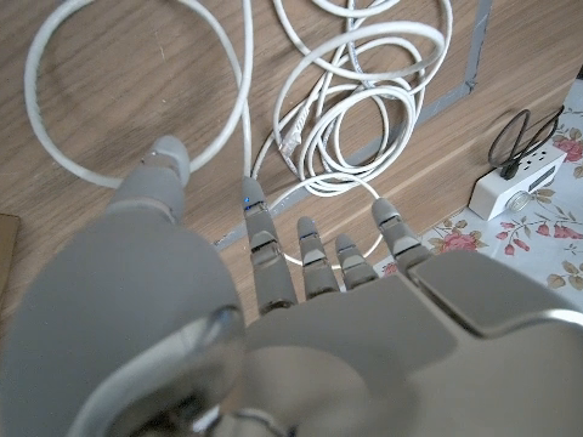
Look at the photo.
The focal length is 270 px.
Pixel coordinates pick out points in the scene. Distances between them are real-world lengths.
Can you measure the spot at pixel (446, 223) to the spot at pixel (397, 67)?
A straight line from the spot at pixel (446, 223) to the spot at pixel (397, 67) would be 14.2 inches long.
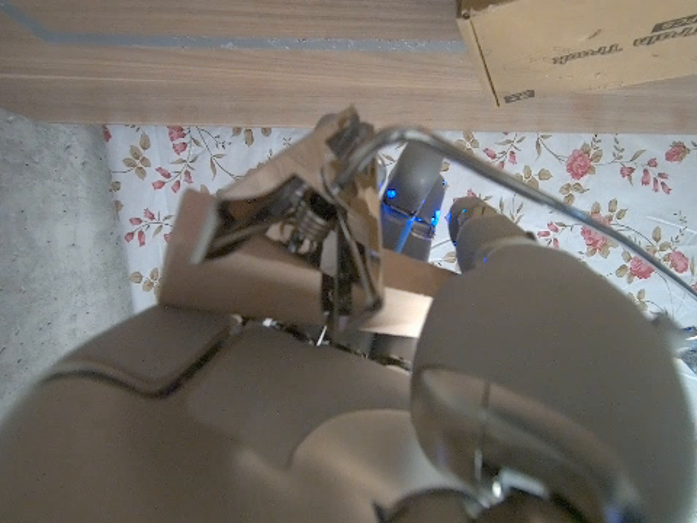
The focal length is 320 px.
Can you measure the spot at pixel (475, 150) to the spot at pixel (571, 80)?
A straight line from the spot at pixel (475, 150) to the spot at pixel (571, 80) would be 14.7 inches long.
